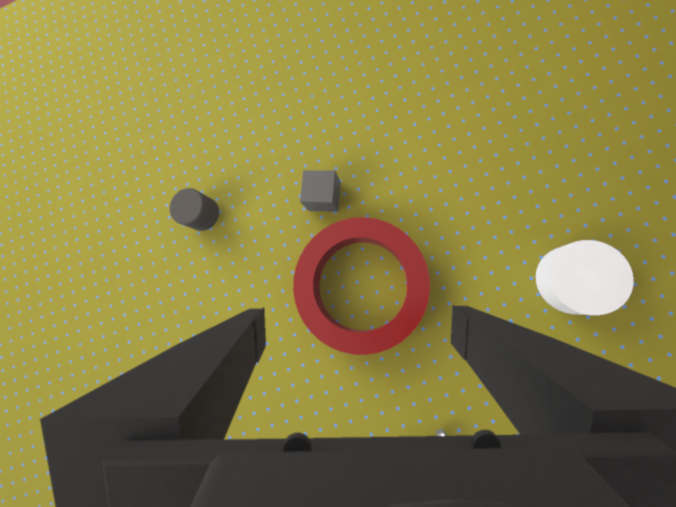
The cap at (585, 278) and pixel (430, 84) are 0.207 m apart.
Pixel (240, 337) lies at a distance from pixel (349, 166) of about 0.230 m.
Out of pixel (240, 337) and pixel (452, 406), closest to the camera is pixel (240, 337).
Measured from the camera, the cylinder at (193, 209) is 0.295 m away.
